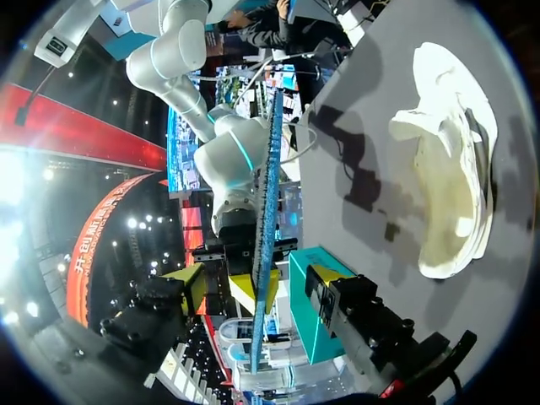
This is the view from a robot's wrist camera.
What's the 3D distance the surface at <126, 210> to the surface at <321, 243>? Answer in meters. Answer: 4.71
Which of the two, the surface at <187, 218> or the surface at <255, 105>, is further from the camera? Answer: surface at <187, 218>
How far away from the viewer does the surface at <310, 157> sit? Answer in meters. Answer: 0.78
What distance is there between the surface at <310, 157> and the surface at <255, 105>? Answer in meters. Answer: 2.13
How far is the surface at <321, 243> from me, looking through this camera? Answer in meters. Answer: 0.71
